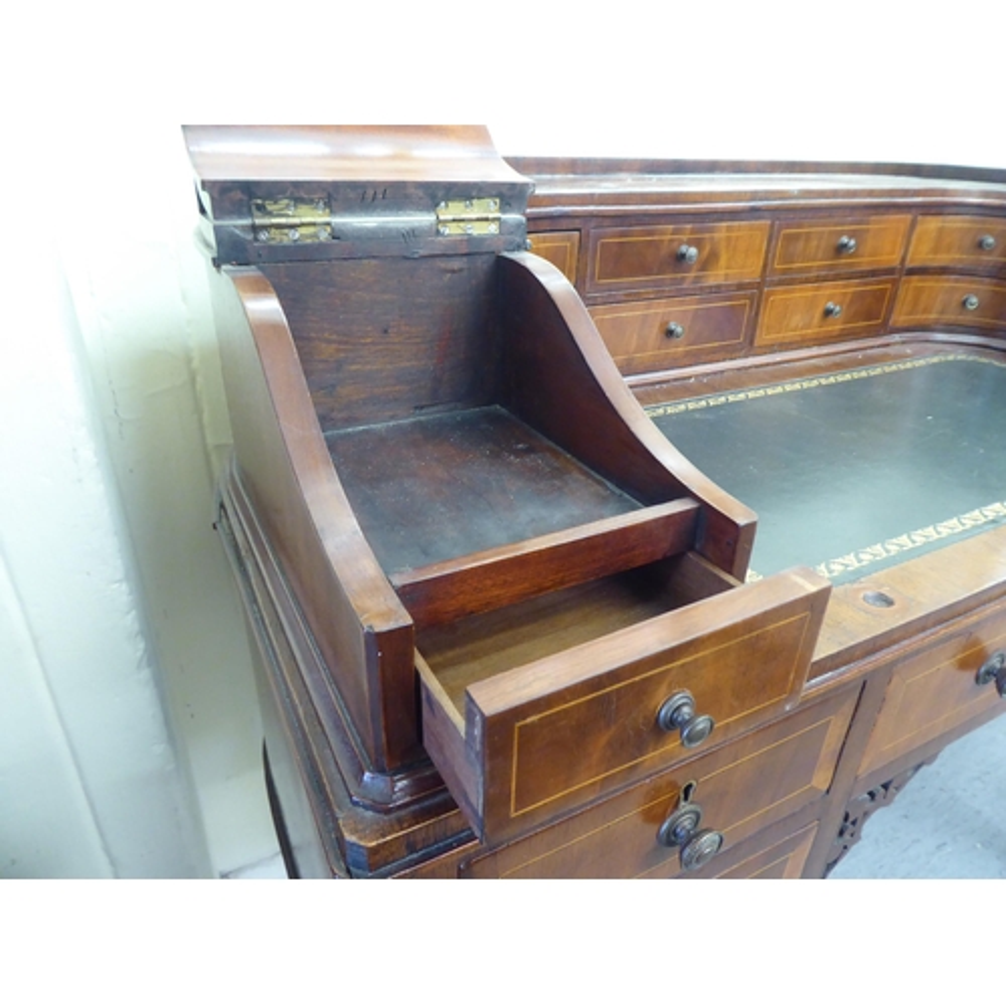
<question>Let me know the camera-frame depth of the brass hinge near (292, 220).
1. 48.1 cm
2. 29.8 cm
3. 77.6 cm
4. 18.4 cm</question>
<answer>3. 77.6 cm</answer>
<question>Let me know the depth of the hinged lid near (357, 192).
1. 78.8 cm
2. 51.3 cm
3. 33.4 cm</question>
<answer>1. 78.8 cm</answer>
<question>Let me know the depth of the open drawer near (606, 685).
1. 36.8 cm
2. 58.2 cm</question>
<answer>2. 58.2 cm</answer>
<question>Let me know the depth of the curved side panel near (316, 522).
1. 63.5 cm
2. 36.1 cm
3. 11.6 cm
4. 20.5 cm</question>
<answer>1. 63.5 cm</answer>
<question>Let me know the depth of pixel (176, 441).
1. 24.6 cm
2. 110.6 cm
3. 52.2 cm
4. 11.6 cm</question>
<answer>2. 110.6 cm</answer>
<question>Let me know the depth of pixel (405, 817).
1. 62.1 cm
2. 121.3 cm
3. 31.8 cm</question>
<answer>1. 62.1 cm</answer>
